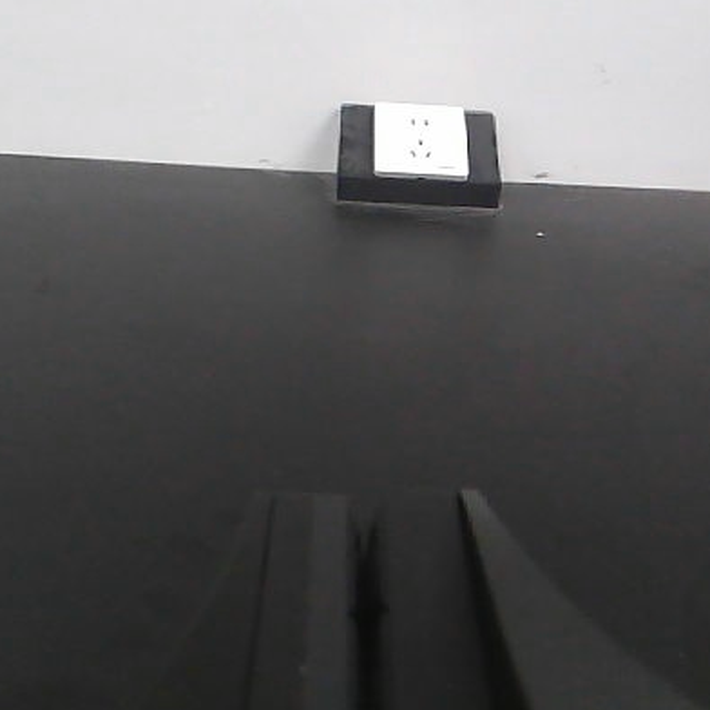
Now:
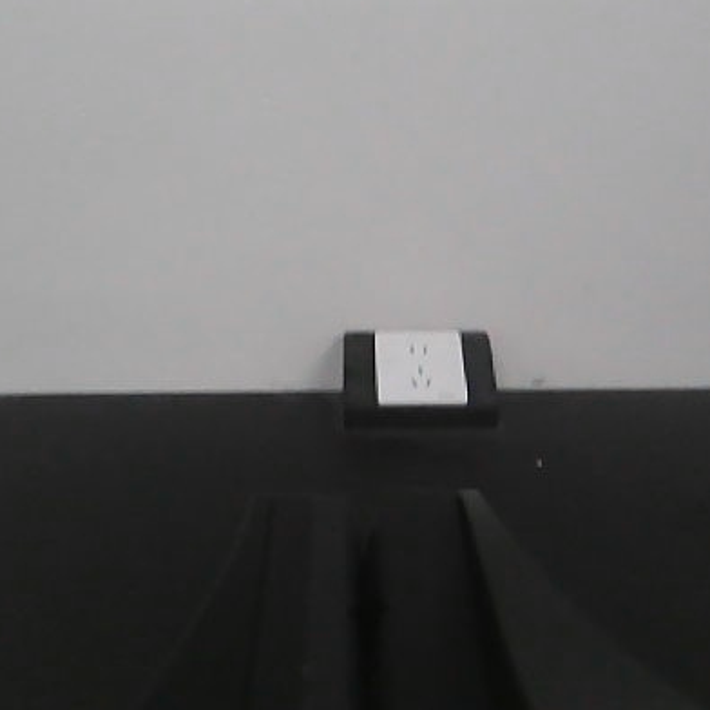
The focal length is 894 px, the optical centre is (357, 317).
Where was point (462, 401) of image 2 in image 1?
[462, 174]
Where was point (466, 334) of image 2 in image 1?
[470, 113]
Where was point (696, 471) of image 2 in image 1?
[702, 246]
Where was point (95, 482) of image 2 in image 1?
[72, 221]
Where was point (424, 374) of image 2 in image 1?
[424, 145]
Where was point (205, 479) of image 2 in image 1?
[189, 225]
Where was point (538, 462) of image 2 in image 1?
[538, 233]
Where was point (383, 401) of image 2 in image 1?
[379, 169]
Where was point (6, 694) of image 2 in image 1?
out of view
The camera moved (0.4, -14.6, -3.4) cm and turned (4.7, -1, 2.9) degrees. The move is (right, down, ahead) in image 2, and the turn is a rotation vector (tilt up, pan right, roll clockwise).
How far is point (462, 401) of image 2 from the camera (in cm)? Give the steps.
Same point in image 1: (462, 174)
Lens distortion: small
Without the rotation = (462, 174) rotated by (-4.7, 1, -2.9) degrees = (471, 243)
Parallax in y = 243 − 401 = -158 px
Pixels from centre = 243 − 317 = -74 px
Depth = (focal length × move down − pixels from centre × move ahead) / parallax = (894 × (-14.6) − (-74) × (-3.4)) / (-158) = (-13052.4 − 251.6) / (-158) = -13304 / (-158) = 84.2 cm
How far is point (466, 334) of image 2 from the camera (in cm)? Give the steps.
Same point in image 1: (470, 113)
Lens distortion: small
Without the rotation = (470, 113) rotated by (-4.7, 1, -2.9) degrees = (476, 183)
Parallax in y = 183 − 334 = -151 px
Pixels from centre = 183 − 317 = -134 px
Depth = (focal length × move down − pixels from centre × move ahead) / parallax = (894 × (-14.6) − (-134) × (-3.4)) / (-151) = (-13052.4 − 455.6) / (-151) = -13508 / (-151) = 89.5 cm
